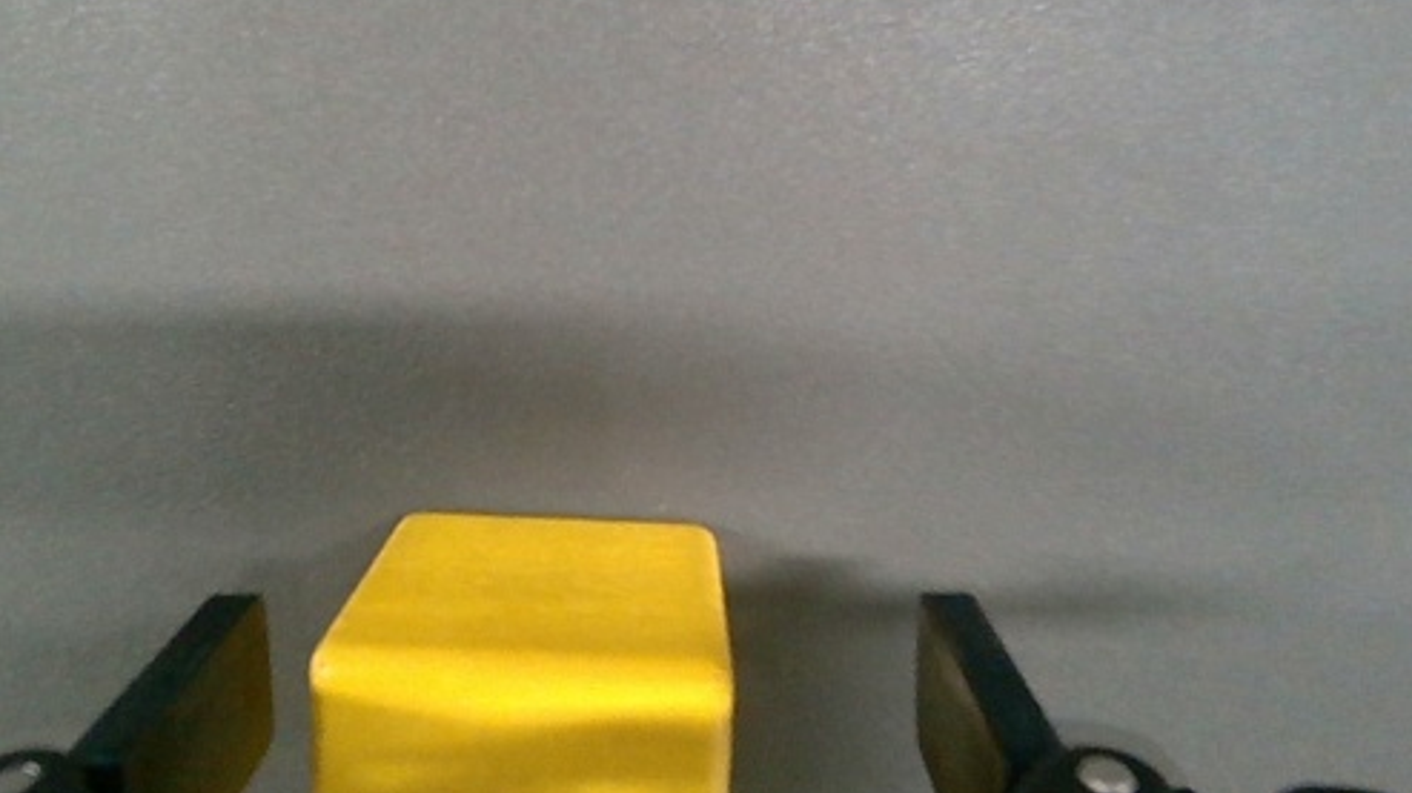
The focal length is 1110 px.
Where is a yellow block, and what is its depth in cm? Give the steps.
Pixel: (525, 674)
Edge pixels: (316, 719), (728, 719)
Apparent size = 728 − 316 = 412 px
True size ≈ 4.5 cm
Depth = focal length × true size ÷ apparent size = 1110 × 4.5 ÷ 412 = 12.1 cm
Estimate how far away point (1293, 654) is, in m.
0.18
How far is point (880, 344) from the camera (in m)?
0.18
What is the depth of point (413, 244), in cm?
17.4
